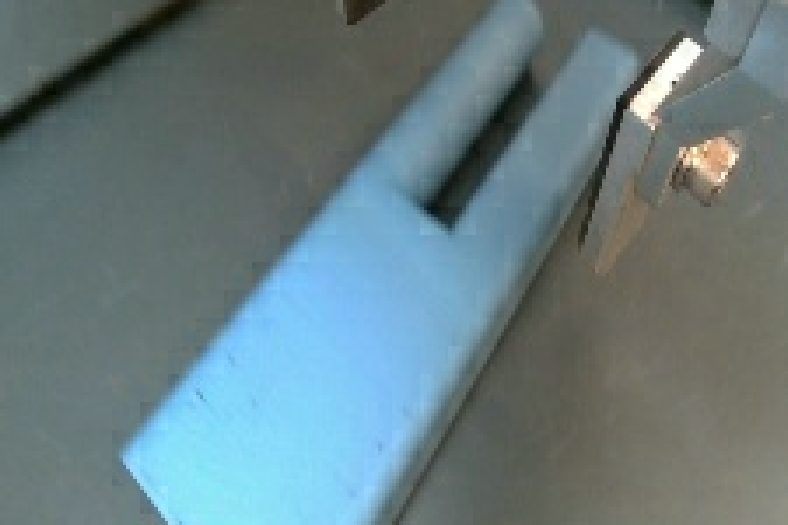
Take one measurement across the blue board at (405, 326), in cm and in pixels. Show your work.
True size ≈ 5.1 cm
Endpoints: (284, 257), (479, 368)
Apparent size = sqrt((479 - 284)^2 + (368 - 257)^2) = 224 px
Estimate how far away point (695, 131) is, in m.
0.10
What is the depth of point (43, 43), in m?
0.18
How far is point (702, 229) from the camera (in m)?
0.16
